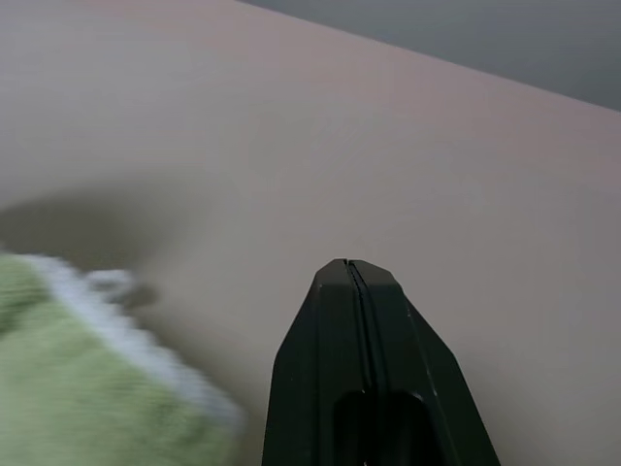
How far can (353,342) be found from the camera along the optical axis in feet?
0.210

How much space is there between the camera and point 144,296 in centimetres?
16.3

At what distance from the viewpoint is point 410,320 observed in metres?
0.069

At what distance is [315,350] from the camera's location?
62 millimetres

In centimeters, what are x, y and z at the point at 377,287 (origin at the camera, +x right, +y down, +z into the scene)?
(1.4, 1.1, 7.5)

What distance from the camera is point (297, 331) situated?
0.229 feet

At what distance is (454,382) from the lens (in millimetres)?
62

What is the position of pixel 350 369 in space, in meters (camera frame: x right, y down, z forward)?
(0.007, 0.021, 0.060)

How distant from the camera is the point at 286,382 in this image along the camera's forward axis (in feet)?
0.201

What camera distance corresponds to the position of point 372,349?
0.063 metres

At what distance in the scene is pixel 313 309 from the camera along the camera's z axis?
7.2cm

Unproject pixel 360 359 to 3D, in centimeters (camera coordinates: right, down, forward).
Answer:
(0.9, 2.0, 6.2)
